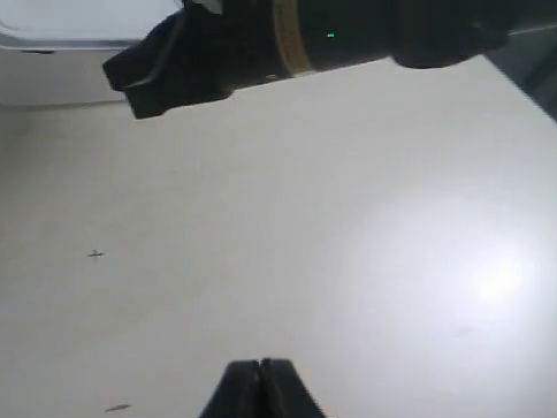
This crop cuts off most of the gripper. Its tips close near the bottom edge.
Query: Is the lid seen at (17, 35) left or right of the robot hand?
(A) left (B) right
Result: A
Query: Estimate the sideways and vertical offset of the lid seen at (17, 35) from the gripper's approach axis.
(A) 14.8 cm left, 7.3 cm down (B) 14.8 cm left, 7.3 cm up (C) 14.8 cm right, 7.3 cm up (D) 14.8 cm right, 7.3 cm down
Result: B
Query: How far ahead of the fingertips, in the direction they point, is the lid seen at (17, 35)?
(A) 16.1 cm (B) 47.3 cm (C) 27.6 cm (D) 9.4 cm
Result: C
